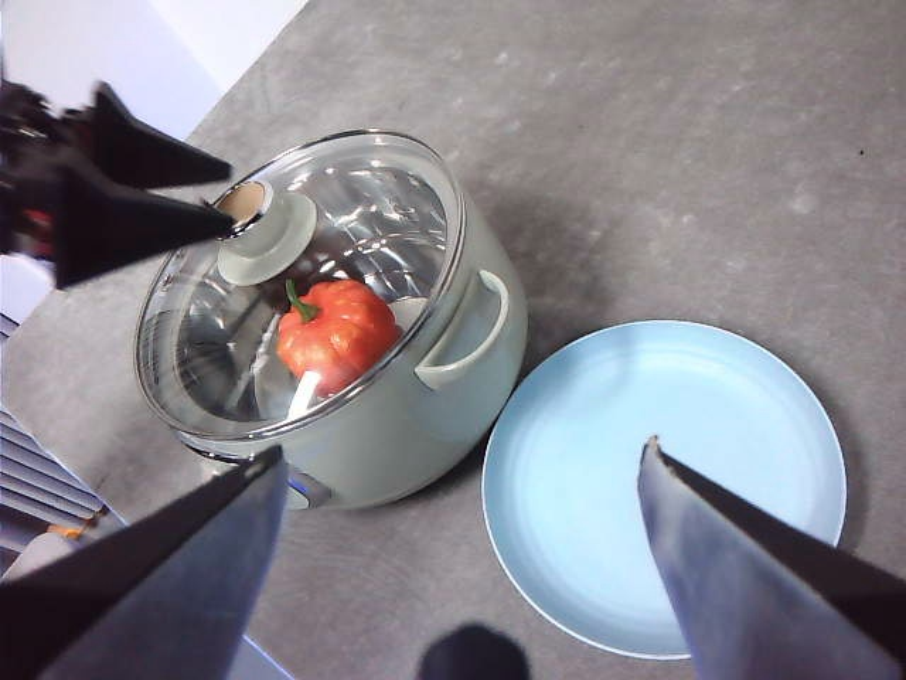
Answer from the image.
The remaining forward travel before the fingers are even with the pumpkin @ (336, 329) is 27.4 cm.
The arm's lateral step to align the jaws with the pumpkin @ (336, 329) is 8.3 cm to the left.
